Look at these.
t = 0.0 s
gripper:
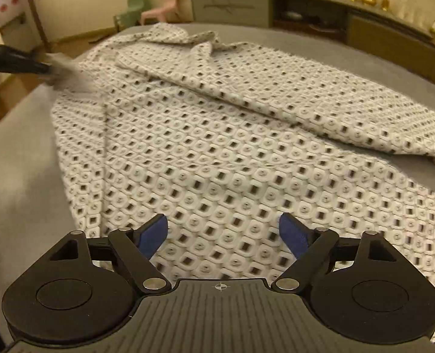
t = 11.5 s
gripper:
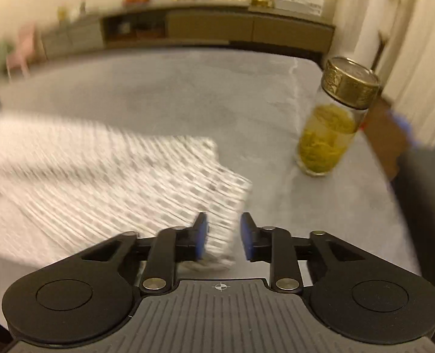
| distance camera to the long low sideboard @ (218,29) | 126 cm. |
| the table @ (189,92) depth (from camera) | 38 cm. |
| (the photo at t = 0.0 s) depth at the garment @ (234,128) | 22 cm. |
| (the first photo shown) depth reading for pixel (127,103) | 26 cm. |
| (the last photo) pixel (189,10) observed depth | 118 cm. |
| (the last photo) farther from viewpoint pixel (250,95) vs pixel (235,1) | Pixel (235,1). |
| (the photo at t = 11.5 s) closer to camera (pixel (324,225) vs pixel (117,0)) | Pixel (324,225). |
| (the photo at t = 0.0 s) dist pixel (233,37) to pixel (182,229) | 40 cm. |
